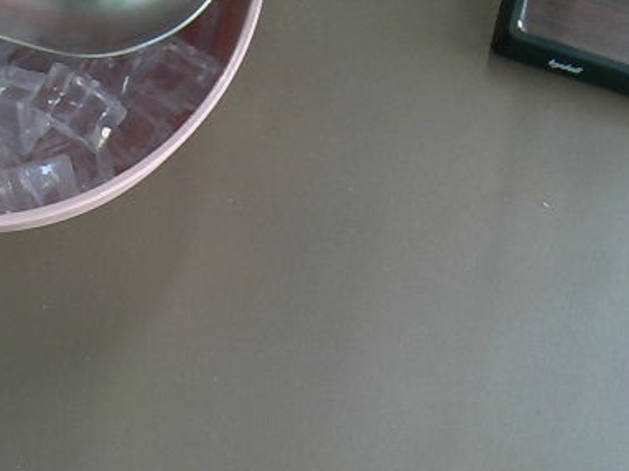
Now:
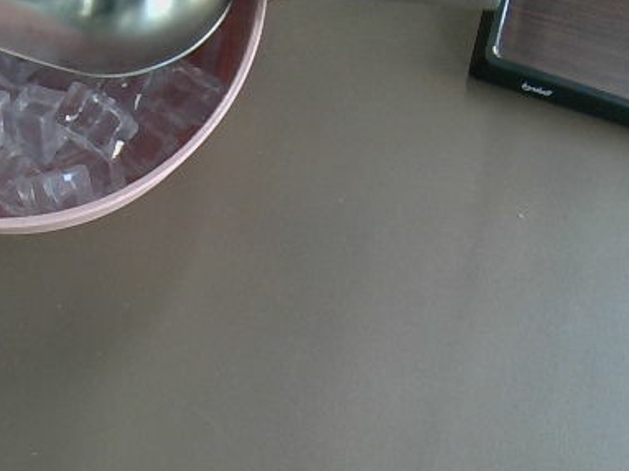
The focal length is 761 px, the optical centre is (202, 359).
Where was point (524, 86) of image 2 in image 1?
[551, 63]
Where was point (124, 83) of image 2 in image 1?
[111, 63]
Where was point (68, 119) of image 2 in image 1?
[50, 104]
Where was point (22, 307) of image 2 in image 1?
[5, 308]
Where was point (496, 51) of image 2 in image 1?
[521, 25]
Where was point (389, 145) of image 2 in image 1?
[403, 129]
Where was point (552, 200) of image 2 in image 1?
[580, 187]
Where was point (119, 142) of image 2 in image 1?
[105, 129]
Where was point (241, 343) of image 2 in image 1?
[242, 345]
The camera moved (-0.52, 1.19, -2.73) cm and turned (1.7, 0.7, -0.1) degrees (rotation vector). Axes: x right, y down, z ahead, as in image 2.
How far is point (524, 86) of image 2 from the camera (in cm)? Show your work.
Same point in image 1: (551, 63)
Lens distortion: small
Without the rotation = (551, 63) rotated by (-1.7, -0.7, 0.1) degrees = (537, 91)
Parallax in x = 537 − 524 = 13 px
Pixels from centre = 537 − 202 = 335 px
Depth = (focal length × move right − pixels from centre × move ahead) / parallax = (761 × (-0.52) − 335 × (-2.73)) / 13 = (-395.72 − (-914.55)) / 13 = 518.83 / 13 = 39.9 cm
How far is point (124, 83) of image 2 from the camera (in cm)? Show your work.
Same point in image 1: (111, 63)
Lens distortion: small
Without the rotation = (111, 63) rotated by (-1.7, -0.7, 0.1) degrees = (103, 88)
Parallax in x = 103 − 124 = -21 px
Pixels from centre = 103 − 202 = -99 px
Depth = (focal length × move right − pixels from centre × move ahead) / parallax = (761 × (-0.52) − (-99) × (-2.73)) / (-21) = (-395.72 − 270.27) / (-21) = -665.99 / (-21) = 31.7 cm
